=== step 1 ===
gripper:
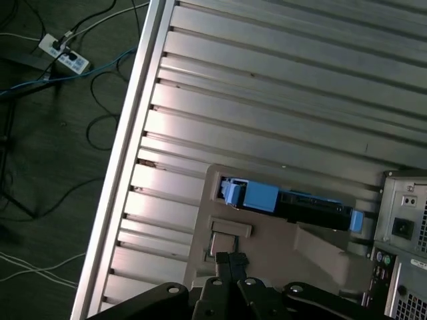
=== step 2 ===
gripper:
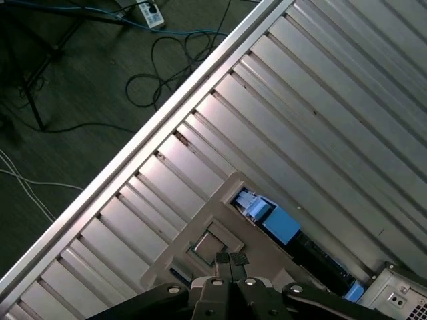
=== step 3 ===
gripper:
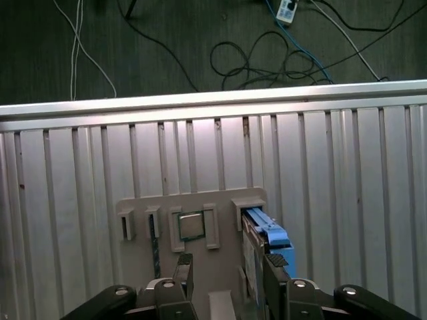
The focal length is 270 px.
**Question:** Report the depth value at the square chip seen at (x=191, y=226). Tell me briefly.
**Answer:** Maybe 14.1 in.

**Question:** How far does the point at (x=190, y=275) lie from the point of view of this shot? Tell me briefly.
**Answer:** Roughly 5.2 in from the viewpoint.

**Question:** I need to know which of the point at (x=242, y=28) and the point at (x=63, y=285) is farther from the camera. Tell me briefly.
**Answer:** That's the point at (x=242, y=28).

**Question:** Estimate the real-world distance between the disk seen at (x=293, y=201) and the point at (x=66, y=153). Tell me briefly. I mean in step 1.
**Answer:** My estimate is 48.0 in.

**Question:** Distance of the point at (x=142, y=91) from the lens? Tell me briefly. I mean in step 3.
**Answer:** 47.0 in from the camera.

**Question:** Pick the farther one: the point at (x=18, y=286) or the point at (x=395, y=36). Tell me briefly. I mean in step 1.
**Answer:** The point at (x=18, y=286), by depth.

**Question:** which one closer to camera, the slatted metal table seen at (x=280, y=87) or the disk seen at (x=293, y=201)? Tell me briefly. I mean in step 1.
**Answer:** The disk is closest.

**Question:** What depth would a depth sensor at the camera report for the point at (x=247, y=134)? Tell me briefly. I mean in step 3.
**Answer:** Somewhere near 15.1 in.

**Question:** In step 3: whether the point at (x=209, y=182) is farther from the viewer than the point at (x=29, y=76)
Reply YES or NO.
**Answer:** NO

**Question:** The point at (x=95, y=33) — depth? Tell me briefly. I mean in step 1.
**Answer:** The camera is 48.4 in from the point at (x=95, y=33).

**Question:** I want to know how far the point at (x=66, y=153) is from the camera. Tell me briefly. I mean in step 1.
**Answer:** About 47.2 in from the camera.

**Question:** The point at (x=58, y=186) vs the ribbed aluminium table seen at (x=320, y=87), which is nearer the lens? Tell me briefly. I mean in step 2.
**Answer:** The ribbed aluminium table seen at (x=320, y=87) is closer to the camera.

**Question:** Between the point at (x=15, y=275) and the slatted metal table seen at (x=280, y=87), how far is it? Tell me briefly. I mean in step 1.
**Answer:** 55.1 in

